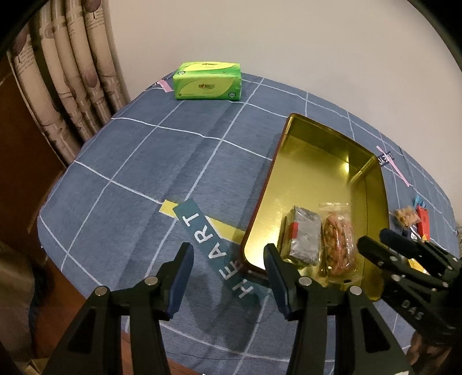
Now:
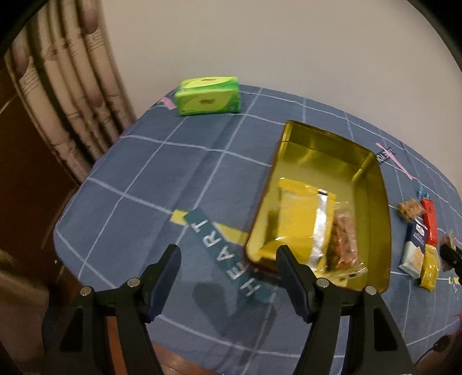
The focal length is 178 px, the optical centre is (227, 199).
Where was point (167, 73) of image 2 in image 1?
[166, 56]
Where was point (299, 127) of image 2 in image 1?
[302, 121]
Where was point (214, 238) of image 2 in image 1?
[206, 233]
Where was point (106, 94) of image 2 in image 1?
[101, 74]
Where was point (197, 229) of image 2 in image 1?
[188, 223]
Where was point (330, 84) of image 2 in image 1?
[335, 81]
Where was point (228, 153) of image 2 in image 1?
[225, 142]
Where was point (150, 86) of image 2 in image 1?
[147, 68]
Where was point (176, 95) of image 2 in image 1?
[174, 77]
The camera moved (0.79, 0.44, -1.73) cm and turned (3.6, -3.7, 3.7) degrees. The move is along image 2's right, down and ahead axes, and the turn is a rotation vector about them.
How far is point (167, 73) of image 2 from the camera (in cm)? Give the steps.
Same point in image 1: (166, 56)
Lens distortion: too large to triangulate
Estimated depth ≈ 48.0 cm
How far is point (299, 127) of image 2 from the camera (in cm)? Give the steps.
Same point in image 1: (302, 121)
Lens distortion: too large to triangulate
Estimated depth ≈ 25.9 cm
